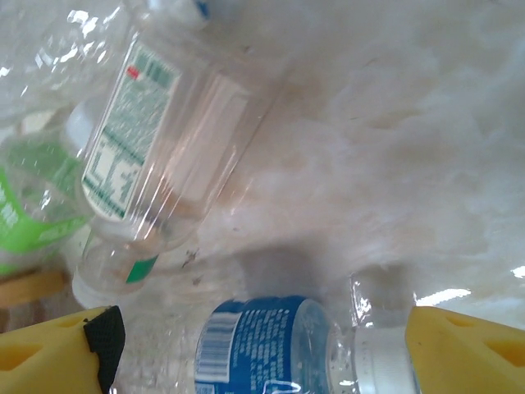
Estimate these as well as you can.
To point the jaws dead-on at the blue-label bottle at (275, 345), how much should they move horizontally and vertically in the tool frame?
0.4 cm to the right; 3.3 cm down.

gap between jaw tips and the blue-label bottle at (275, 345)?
3.8 cm.

